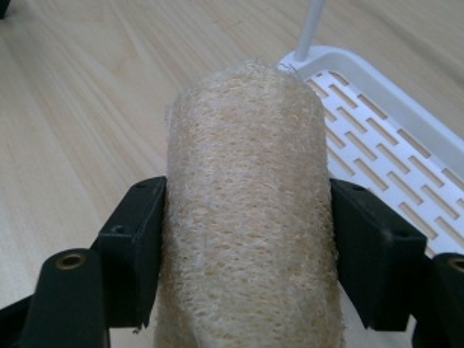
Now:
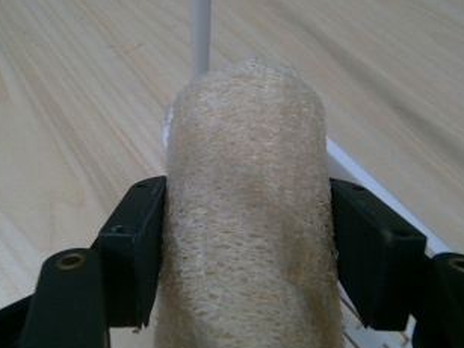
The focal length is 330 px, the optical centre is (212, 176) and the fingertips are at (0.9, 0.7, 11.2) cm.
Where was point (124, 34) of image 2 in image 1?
[225, 12]
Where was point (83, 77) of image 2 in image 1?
[196, 44]
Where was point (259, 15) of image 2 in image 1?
[337, 5]
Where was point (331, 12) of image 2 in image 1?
[398, 5]
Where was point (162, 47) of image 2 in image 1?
[258, 25]
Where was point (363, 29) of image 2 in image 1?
[427, 19]
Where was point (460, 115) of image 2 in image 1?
out of view
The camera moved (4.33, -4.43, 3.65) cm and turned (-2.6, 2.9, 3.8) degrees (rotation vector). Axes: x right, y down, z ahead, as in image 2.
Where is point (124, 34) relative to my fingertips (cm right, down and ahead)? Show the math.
Match in image 1: (225, 12)
Lens distortion: small
Corrected for the turn = (225, 12) rotated by (2.6, -2.9, -3.8) degrees = (197, -7)
Shift in x = 197 - 124 = 73 px
Pixels from centre = 197 - 212 = -15 px
Depth = (focal length * move right - pixels from centre * move ahead) / shift = (330 * 4.33 - (-15) * 3.65) / 73 = (1428.9 - (-54.75)) / 73 = 1483.65 / 73 = 20.3 cm
Right of the camera = (x - centre x) * depth / focal length = (124 - 212) * 20.3 / 330 = -5.4 cm
Down from the camera = (y - centre y) * depth / focal length = (34 - 176) * 20.3 / 330 = -8.7 cm
From the fingertips = (right, down, depth) - fingertips = (-5.4, -8.7, 20.3) - (0.9, 0.7, 11.2) = (-6.3, -9.4, 9.1) cm
Would the fingertips close on that exact spot? no
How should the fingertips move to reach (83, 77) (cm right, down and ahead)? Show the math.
Match in image 1: (196, 44)
Lens distortion: small
Corrected for the turn = (196, 44) rotated by (2.6, -2.9, -3.8) degrees = (169, 28)
Shift in x = 169 - 83 = 86 px
Pixels from centre = 169 - 212 = -43 px
Depth = (focal length * move right - pixels from centre * move ahead) / shift = (330 * 4.33 - (-43) * 3.65) / 86 = (1428.9 - (-156.95)) / 86 = 1585.85 / 86 = 18.4 cm
Right of the camera = (x - centre x) * depth / focal length = (83 - 212) * 18.4 / 330 = -7.2 cm
Down from the camera = (y - centre y) * depth / focal length = (77 - 176) * 18.4 / 330 = -5.5 cm
From the fingertips = (right, down, depth) - fingertips = (-7.2, -5.5, 18.4) - (0.9, 0.7, 11.2) = (-8.1, -6.2, 7.2) cm
Would the fingertips close on that exact spot? no
